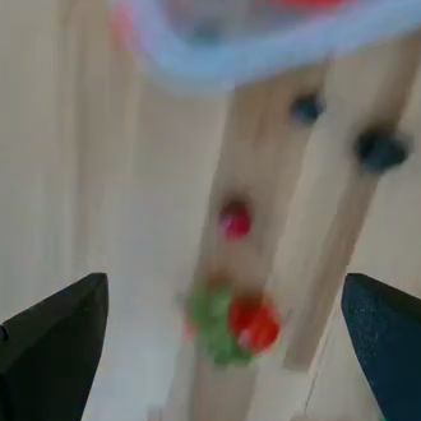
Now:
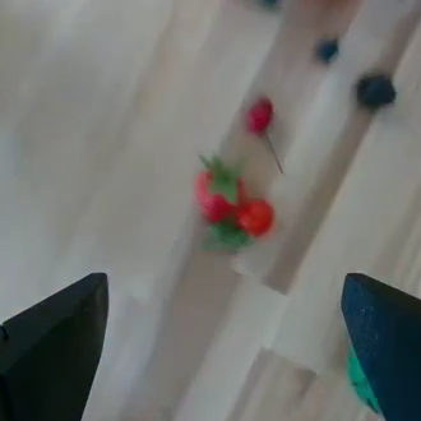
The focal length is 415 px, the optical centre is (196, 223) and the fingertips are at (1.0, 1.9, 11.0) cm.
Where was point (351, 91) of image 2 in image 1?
[347, 147]
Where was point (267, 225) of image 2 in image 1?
[274, 330]
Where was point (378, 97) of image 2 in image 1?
[384, 164]
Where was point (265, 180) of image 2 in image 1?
[260, 283]
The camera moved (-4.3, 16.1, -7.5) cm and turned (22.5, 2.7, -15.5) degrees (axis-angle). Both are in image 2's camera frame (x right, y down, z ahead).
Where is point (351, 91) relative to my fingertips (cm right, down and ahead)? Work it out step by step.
Same point in image 1: (347, 147)
Lens distortion: small
Corrected for the turn = (347, 147) rotated by (-22.5, -2.7, 15.5) degrees = (321, 351)
Shift in y = 351 - 91 = 260 px
Pixels from centre = 351 - 223 = 128 px
Depth = (focal length × move down - pixels from centre × move ahead) / shift = (415 × 16.1 - 128 × (-7.5)) / 260 = (6681.5 - (-960)) / 260 = 7641.5 / 260 = 29.4 cm
Right of the camera = (x - centre x) × depth / focal length = (351 - 196) × 29.4 / 415 = 11.0 cm
Down from the camera = (y - centre y) × depth / focal length = (91 - 223) × 29.4 / 415 = -9.4 cm
From the fingertips = (right, down, depth) - fingertips = (11.0, -9.4, 29.4) - (1.0, 1.9, 11.0) = (10.0, -11.3, 18.4) cm
Is that point where the fingertips would close? no
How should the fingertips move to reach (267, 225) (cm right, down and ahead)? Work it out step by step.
Same point in image 1: (274, 330)
Lens distortion: small
Corrected for the turn = (274, 330) rotated by (-22.5, -2.7, 15.5) degrees = (205, 551)
Shift in y = 551 - 225 = 326 px
Pixels from centre = 551 - 223 = 328 px
Depth = (focal length × move down - pixels from centre × move ahead) / shift = (415 × 16.1 - 328 × (-7.5)) / 326 = (6681.5 - (-2460)) / 326 = 9141.5 / 326 = 28.0 cm
Right of the camera = (x - centre x) × depth / focal length = (267 - 196) × 28.0 / 415 = 4.8 cm
Down from the camera = (y - centre y) × depth / focal length = (225 - 223) × 28.0 / 415 = 0.1 cm
From the fingertips = (right, down, depth) - fingertips = (4.8, 0.1, 28.0) - (1.0, 1.9, 11.0) = (3.8, -1.8, 17.0) cm
Is that point where the fingertips would close? no
